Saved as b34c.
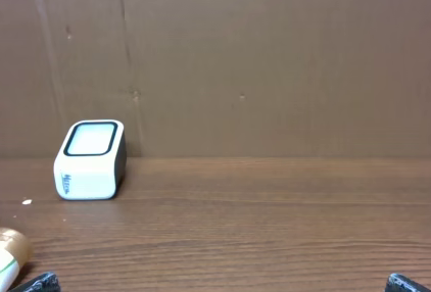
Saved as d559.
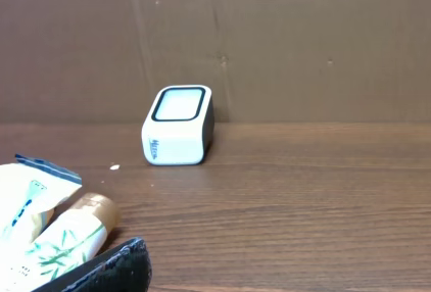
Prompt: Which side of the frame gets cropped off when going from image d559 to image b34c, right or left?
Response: left

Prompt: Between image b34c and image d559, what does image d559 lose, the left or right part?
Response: right

